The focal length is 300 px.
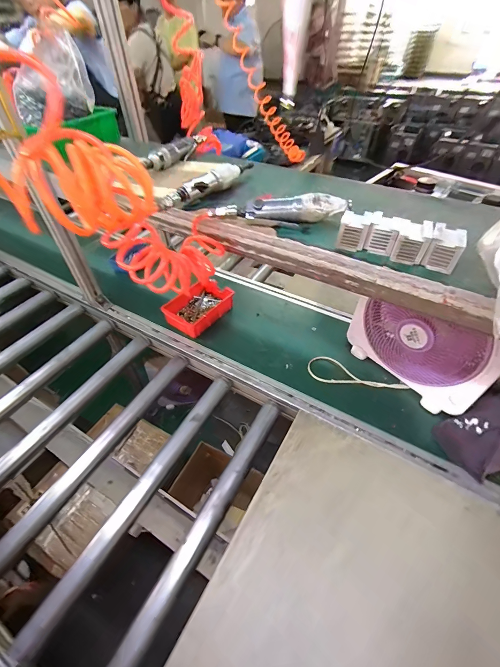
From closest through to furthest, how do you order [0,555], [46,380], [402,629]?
1. [402,629]
2. [0,555]
3. [46,380]

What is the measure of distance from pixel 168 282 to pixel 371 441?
0.545 m

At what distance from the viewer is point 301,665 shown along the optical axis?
1.466 feet

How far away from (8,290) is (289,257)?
103.2cm

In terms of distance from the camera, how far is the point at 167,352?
91.2 centimetres

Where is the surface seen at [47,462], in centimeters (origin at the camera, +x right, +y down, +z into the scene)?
(-69.7, 44.5, 102.4)

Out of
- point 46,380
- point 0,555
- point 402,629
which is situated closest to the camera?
point 402,629

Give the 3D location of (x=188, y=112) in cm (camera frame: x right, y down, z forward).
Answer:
(-17.0, -61.3, 82.4)

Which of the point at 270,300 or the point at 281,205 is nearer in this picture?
the point at 281,205

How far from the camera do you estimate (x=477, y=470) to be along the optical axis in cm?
58.9

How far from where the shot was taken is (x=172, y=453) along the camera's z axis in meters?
0.666

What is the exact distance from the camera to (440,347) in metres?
0.622

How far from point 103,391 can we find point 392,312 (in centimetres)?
107.0

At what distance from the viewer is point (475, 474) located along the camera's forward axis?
59.1cm

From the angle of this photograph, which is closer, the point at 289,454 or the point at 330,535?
the point at 330,535

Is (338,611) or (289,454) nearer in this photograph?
(338,611)

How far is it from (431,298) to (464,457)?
415 mm

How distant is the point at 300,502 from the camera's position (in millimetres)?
576

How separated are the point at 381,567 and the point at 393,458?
195 mm

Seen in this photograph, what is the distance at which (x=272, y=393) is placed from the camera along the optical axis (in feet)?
2.510

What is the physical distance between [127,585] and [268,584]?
49.9 centimetres

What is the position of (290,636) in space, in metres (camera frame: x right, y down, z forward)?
(0.063, 0.468, 0.461)

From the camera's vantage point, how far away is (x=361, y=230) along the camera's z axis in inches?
17.24
